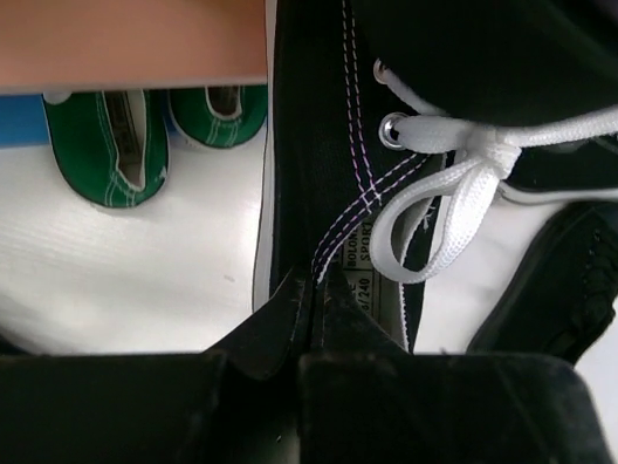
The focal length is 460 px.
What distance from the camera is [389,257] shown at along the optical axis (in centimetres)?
12.7

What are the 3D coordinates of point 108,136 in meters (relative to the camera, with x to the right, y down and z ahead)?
(-0.114, -0.054, 0.266)

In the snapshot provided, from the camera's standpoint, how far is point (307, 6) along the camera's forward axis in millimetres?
134

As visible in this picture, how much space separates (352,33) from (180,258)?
0.25 meters

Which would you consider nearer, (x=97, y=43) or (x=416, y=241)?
(x=416, y=241)

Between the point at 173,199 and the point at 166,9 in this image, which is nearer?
the point at 166,9

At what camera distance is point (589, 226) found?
417 millimetres

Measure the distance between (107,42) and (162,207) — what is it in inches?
6.20

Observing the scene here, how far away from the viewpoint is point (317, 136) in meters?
0.14

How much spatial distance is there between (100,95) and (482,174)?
23.7 cm

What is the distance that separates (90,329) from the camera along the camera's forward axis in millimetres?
321

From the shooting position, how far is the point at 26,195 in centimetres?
30.9

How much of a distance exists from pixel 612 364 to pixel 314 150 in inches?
19.79

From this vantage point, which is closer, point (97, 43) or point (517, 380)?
point (517, 380)

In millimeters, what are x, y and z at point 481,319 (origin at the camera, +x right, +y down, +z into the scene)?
(162, 82, 422)

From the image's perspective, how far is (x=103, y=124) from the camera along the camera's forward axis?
0.27m

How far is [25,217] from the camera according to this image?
1.012 ft

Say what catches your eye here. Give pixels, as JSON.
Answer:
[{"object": "black lace-up sneaker", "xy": [345, 87]}]
